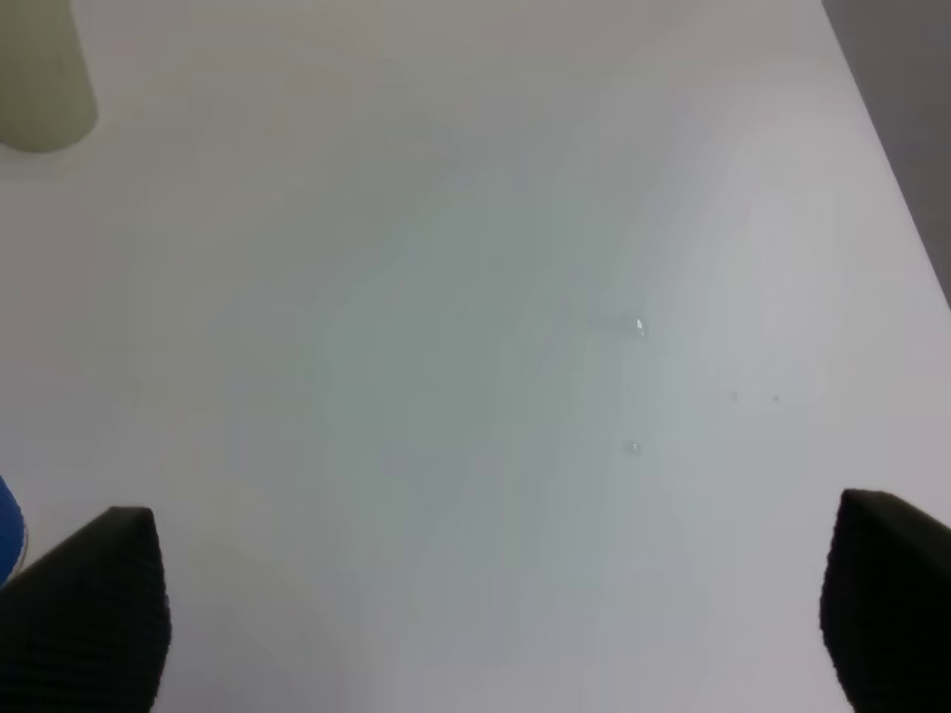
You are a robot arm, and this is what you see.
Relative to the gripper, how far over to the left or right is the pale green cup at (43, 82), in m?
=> left 0.200
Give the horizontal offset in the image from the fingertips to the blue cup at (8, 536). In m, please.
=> left 0.164
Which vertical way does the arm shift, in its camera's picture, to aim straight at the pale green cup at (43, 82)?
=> up
